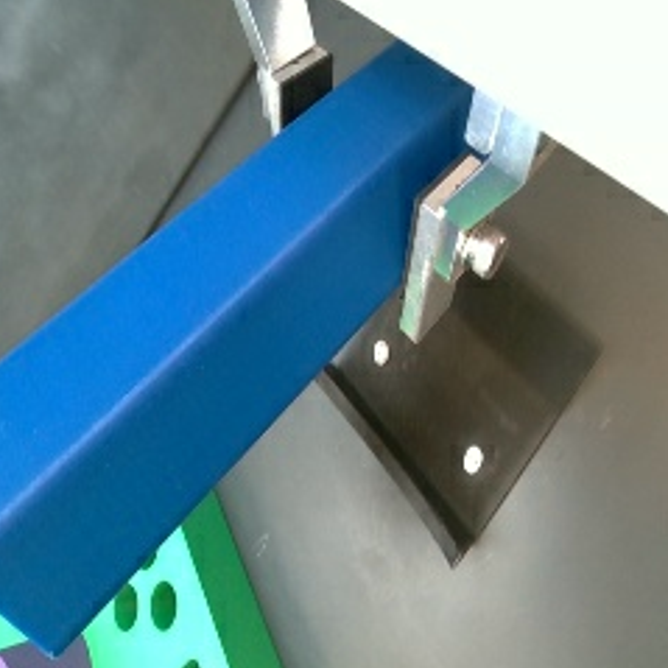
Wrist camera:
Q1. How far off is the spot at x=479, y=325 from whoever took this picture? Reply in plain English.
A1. From the look of it, the spot at x=479, y=325 is 26.8 centimetres from the camera.

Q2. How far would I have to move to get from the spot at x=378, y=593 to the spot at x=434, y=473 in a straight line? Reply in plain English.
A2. The Euclidean distance from the spot at x=378, y=593 to the spot at x=434, y=473 measures 6.7 centimetres.

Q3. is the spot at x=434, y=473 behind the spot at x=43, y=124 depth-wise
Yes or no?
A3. no

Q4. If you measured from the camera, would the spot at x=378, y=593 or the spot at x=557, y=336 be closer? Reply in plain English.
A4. Of the two, the spot at x=378, y=593 and the spot at x=557, y=336, the one nearest the camera is the spot at x=557, y=336.

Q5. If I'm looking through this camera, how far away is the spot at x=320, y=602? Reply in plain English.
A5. The distance from the camera to the spot at x=320, y=602 comes out to 28.4 centimetres.

